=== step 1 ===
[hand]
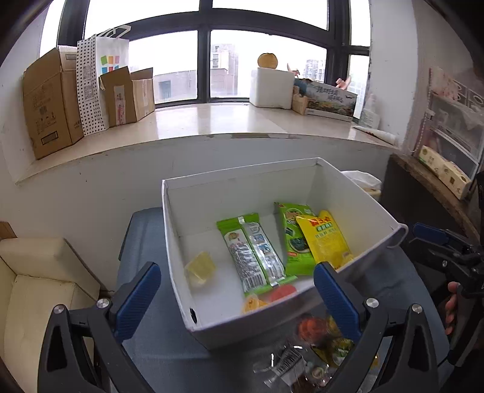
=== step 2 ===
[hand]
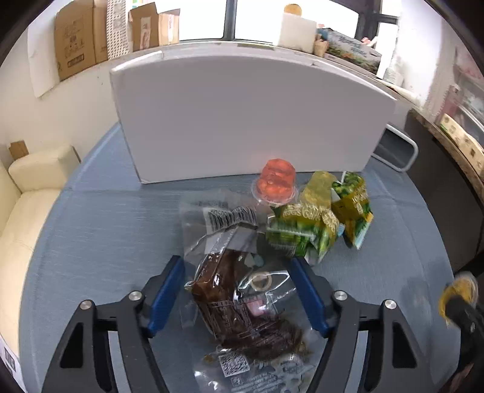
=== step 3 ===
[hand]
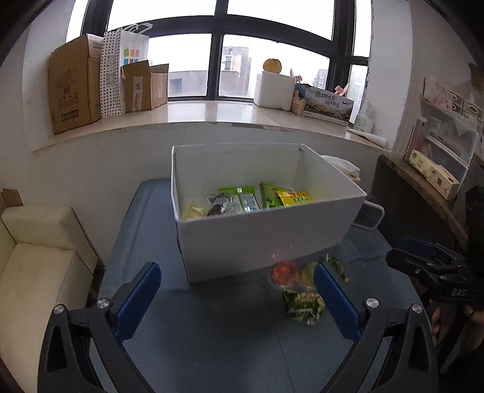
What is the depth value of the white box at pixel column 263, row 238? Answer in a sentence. In this image, the depth of the white box at pixel column 263, row 238 is roughly 222 millimetres.
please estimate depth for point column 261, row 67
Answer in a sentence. Looking through the camera, point column 261, row 67 is about 798 millimetres away.
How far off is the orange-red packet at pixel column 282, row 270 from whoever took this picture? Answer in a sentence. By my estimate, the orange-red packet at pixel column 282, row 270 is 240 millimetres from the camera.
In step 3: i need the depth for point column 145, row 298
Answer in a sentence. The distance from the camera to point column 145, row 298 is 82 millimetres.
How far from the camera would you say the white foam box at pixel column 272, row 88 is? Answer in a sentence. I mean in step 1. Relative to the camera, the white foam box at pixel column 272, row 88 sits at a depth of 640 millimetres.
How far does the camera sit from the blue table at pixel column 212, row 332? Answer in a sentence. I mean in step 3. The blue table at pixel column 212, row 332 has a depth from the camera of 189 millimetres.
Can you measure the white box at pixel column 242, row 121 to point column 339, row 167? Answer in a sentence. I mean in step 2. The direct distance between the white box at pixel column 242, row 121 and point column 339, row 167 works out to 142 millimetres.
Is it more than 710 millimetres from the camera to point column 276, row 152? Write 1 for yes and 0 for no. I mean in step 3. 0
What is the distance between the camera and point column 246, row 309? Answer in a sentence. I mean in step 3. The depth of point column 246, row 309 is 219 millimetres.
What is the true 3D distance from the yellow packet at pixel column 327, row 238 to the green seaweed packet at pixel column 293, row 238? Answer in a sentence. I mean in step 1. The 3D distance between the yellow packet at pixel column 327, row 238 and the green seaweed packet at pixel column 293, row 238 comes to 59 millimetres.
